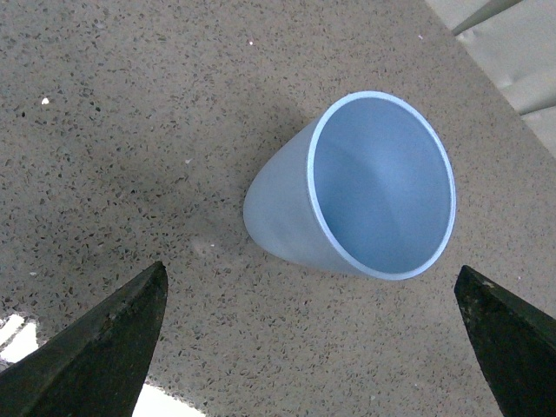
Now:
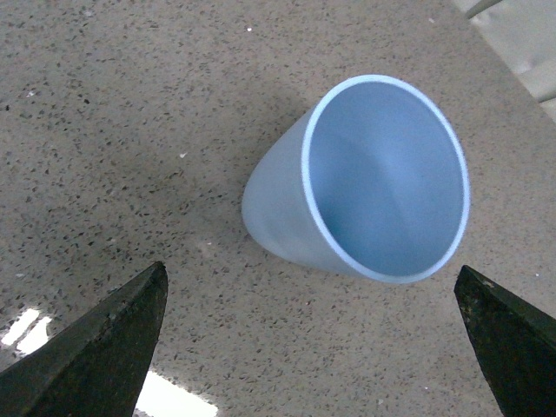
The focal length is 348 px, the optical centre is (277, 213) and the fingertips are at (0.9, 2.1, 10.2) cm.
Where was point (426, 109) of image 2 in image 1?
[417, 121]
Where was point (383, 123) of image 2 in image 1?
[378, 135]
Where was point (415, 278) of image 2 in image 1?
[408, 276]
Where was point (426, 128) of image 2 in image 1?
[416, 139]
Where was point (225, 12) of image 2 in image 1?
[228, 26]
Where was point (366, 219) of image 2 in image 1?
[362, 222]
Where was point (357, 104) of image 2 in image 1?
[355, 118]
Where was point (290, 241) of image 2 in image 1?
[293, 241]
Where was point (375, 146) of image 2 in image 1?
[371, 155]
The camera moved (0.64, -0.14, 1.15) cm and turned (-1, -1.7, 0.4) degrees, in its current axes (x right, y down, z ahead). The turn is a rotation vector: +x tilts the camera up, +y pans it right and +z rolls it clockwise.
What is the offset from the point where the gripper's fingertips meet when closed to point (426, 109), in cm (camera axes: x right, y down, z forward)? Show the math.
Same point in image 1: (417, 121)
Lens distortion: small
With the camera's turn undone = (417, 121) rotated by (1, 1.7, -0.4) degrees = (429, 112)
Shift in x = 429 − 426 = 3 px, too small to triangulate
Estimated depth ≈ 13.8 cm
Right of the camera = (x − centre x) × depth ÷ focal length = (426 − 277) × 13.8 ÷ 348 = 5.9 cm
Down from the camera = (y − centre y) × depth ÷ focal length = (109 − 213) × 13.8 ÷ 348 = -4.1 cm
Offset = (right, down, depth) − fingertips = (5.9, -4.1, 13.8) − (0.9, 2.1, 10.2) = (5.0, -6.2, 3.6) cm
Is that point where the fingertips would close? no
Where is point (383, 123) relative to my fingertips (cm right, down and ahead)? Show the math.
Same point in image 1: (378, 135)
Lens distortion: small
With the camera's turn undone = (378, 135) rotated by (1, 1.7, -0.4) degrees = (389, 127)
Shift in x = 389 − 383 = 6 px, too small to triangulate
Estimated depth ≈ 15.4 cm
Right of the camera = (x − centre x) × depth ÷ focal length = (383 − 277) × 15.4 ÷ 348 = 4.7 cm
Down from the camera = (y − centre y) × depth ÷ focal length = (123 − 213) × 15.4 ÷ 348 = -4.0 cm
Offset = (right, down, depth) − fingertips = (4.7, -4.0, 15.4) − (0.9, 2.1, 10.2) = (3.8, -6.1, 5.2) cm
Is that point where the fingertips would close? no
